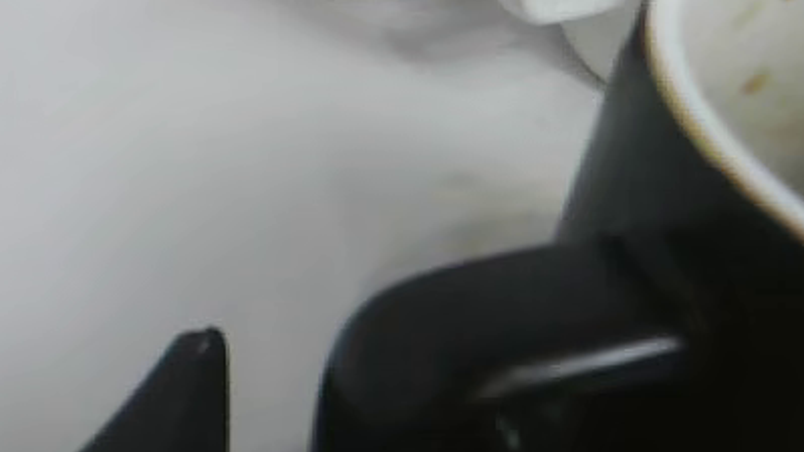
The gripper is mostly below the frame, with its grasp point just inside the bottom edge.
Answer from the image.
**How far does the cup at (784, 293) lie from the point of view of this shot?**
~7.7 centimeters.

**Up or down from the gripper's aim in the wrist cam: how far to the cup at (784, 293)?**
3.7 centimeters up.

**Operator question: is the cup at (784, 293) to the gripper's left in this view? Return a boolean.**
False

